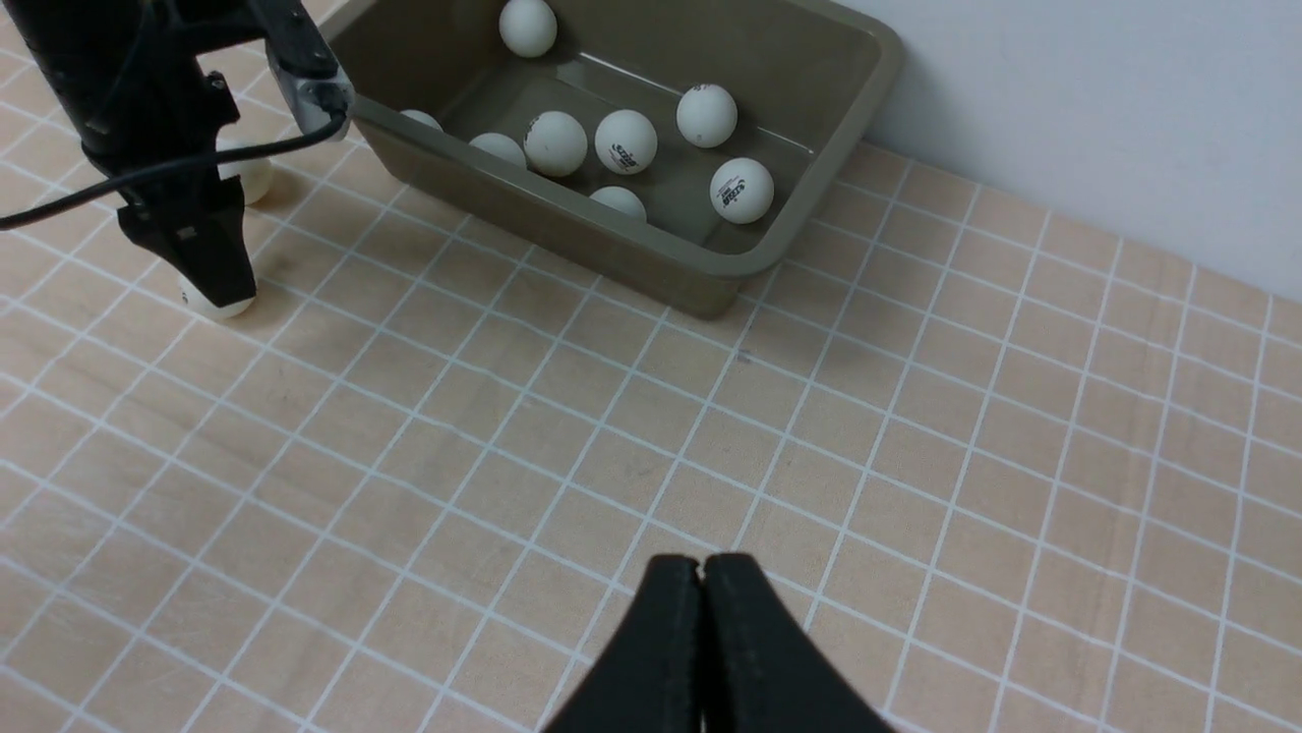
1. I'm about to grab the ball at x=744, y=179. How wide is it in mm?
roughly 38 millimeters
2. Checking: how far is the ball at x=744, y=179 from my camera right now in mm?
roughly 561 millimeters
